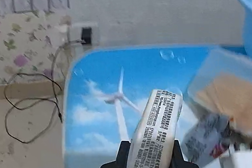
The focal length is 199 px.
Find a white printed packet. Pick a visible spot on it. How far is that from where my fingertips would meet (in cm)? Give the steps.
Where the fingertips would meet: at (147, 147), depth ~ 13.1 cm
White printed packet: at (154, 138), depth ~ 10.8 cm
Ahead = object depth - fingertip depth = 10.8 - 13.1 = -2.3 cm
Right of the fingertips ~ 0.4 cm
Down from the fingertips ~ -1.1 cm
Distance = sqrt(ahead**2 + right**2 + down**2) = sqrt((-2.3)**2 + 0.4**2 + (-1.1)**2) = 2.6 cm
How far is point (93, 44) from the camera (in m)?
0.77
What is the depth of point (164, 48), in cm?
29.9
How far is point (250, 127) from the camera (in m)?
0.16
